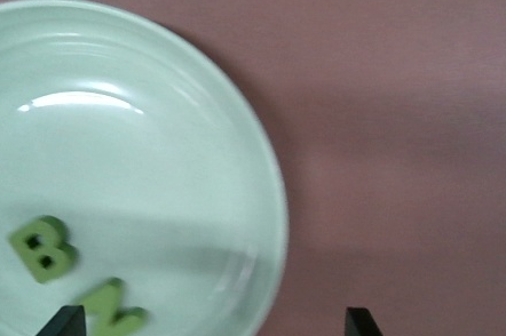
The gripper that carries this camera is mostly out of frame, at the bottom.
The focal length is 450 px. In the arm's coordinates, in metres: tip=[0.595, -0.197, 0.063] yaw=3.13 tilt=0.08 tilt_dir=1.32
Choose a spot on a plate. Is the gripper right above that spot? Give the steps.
Plate: pixel (68, 109)
Going straight down, the gripper lands at: (224, 268)
Error right in the image ≈ -0.075 m
Error up in the image ≈ 0.081 m
Image right, in the arm's axes = (cos(yaw), sin(yaw)) = (cos(3.13), sin(3.13)) = (-1.000, 0.012)
Image up, in the arm's axes = (-sin(yaw), cos(yaw)) = (-0.012, -1.000)
Move = error right × image right + error up × image up = -0.075 × (-1.000, 0.012) + 0.081 × (-0.012, -1.000) = (0.074, -0.082) m
Target = tip + move = (0.595, -0.197) + (0.074, -0.082) = (0.669, -0.279) m
Distance to move = √(0.074² + (-0.082)²) = 0.110 m
Lined up (within 0.02 m)? 0.110 ≥ 0.02, so no
